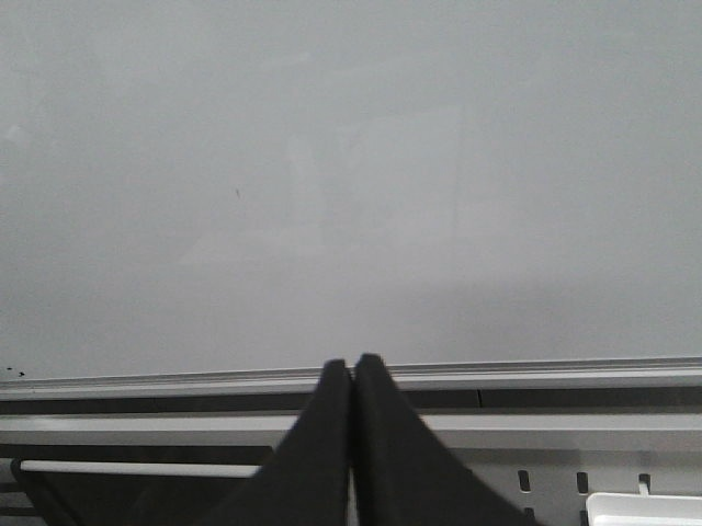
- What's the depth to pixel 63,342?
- Roughly 16.8 inches
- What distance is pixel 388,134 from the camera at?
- Roughly 11.2 inches
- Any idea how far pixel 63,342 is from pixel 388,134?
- Roughly 12.4 inches
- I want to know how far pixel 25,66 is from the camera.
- Roughly 12.2 inches
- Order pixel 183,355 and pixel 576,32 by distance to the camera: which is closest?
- Pixel 576,32
